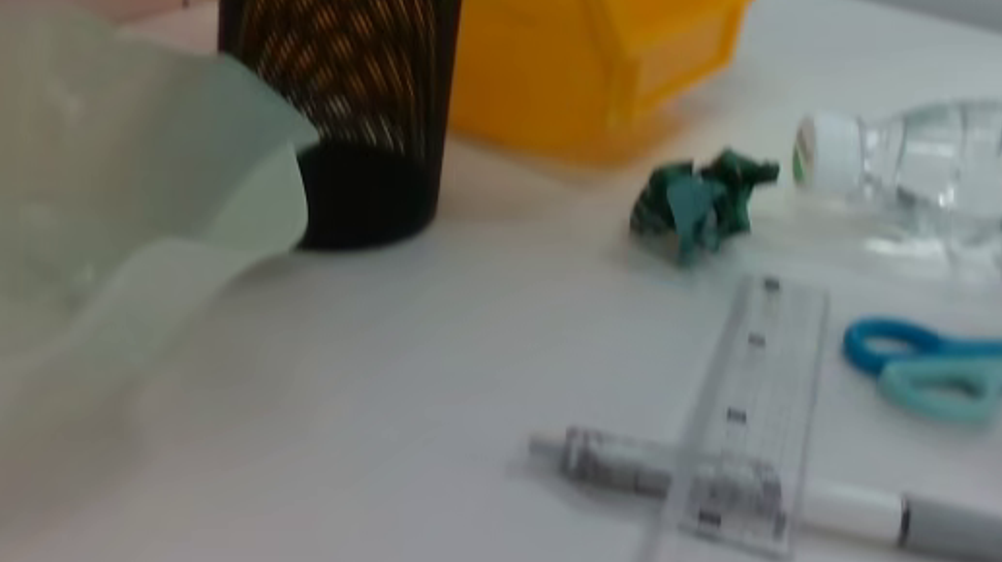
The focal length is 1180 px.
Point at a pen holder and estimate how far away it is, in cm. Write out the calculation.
Location: (345, 92)
Edge pixels: (249, 69), (454, 69)
Span in the image = 454 - 249 = 205 px
Physical span ~ 6.6 cm
Distance from the camera = focal length * physical span / span in the image = 1180 * 6.6 / 205 = 38.0 cm
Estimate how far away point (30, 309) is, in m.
0.32
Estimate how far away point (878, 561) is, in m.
0.28
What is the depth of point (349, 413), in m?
0.31
